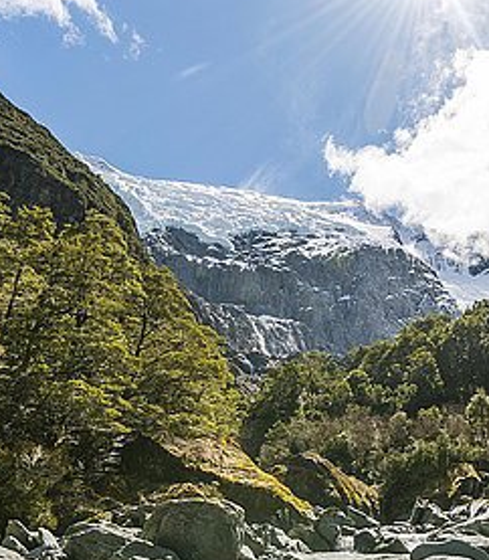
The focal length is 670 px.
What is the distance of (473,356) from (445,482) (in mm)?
29835

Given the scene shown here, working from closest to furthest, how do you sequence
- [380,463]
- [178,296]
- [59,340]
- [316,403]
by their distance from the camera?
1. [59,340]
2. [178,296]
3. [380,463]
4. [316,403]

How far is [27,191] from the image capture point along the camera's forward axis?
81.2 meters

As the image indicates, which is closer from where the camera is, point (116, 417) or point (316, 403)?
point (116, 417)

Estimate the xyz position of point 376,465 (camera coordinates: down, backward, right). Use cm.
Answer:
(1478, -5142, 1049)

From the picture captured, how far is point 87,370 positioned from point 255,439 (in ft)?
151

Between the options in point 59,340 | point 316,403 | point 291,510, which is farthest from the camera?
point 316,403

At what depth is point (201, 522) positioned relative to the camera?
12.3m

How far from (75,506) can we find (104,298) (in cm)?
621

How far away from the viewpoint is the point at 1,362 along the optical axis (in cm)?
1726

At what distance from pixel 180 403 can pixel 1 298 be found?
7.14 metres

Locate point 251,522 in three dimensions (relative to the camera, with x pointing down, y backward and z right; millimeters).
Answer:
(7458, -20200, 247)

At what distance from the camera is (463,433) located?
53.4 metres

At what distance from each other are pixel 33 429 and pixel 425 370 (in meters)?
60.8

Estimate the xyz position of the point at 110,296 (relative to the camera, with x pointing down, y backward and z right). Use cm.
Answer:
(57, -2138, -410)

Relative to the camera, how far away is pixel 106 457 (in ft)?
67.2

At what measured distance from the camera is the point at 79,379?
18328mm

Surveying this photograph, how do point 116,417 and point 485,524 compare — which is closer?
point 116,417

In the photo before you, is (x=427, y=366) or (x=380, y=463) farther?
(x=427, y=366)

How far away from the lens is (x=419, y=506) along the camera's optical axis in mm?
35737

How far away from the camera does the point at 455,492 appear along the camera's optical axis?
44.2 m

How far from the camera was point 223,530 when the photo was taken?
1239 centimetres

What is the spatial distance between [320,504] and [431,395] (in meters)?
42.1
